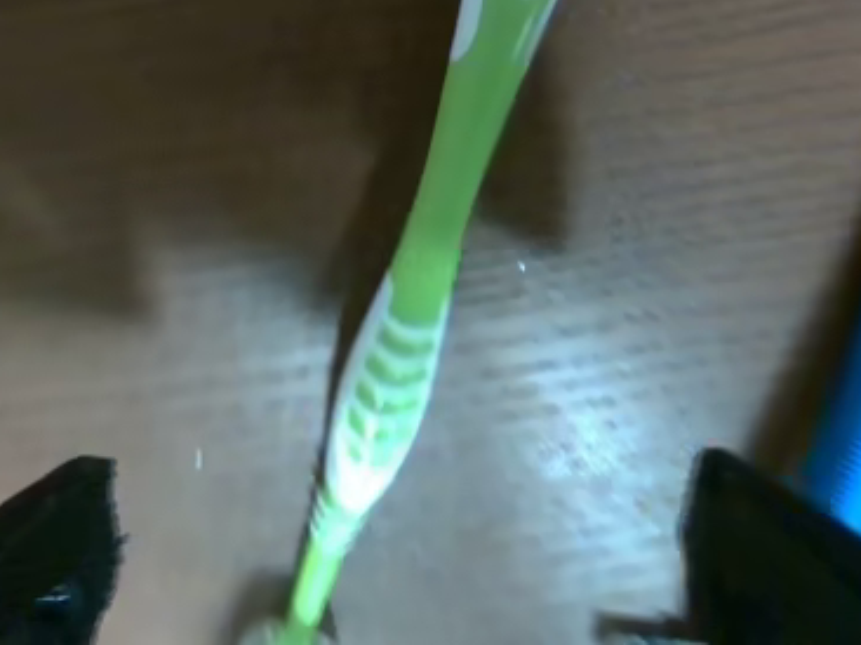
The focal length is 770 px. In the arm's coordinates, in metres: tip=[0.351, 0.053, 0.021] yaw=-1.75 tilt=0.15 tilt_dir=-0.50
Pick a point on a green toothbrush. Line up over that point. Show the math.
Green toothbrush: pixel (441, 245)
Spot straight below the gripper: (371, 396)
Gap right in the picture ≈ 0.010 m
Gap up in the picture ≈ 0.024 m
Picture right, in the arm's axes = (cos(yaw), sin(yaw)) = (cos(-1.75), sin(-1.75)) = (-0.178, -0.984)
Picture up, in the arm's axes = (-sin(yaw), cos(yaw)) = (0.984, -0.178)
Move = gap right · picture right + gap up · picture up = 0.010 · (-0.178, -0.984) + 0.024 · (0.984, -0.178) = (0.022, -0.014) m
Target = tip + move = (0.351, 0.053) + (0.022, -0.014) = (0.373, 0.039) m
Length of the move = √(0.022² + (-0.014)²) = 0.026 m
Lined up to begin with (within 0.02 m)? 0.026 ≥ 0.02, so no
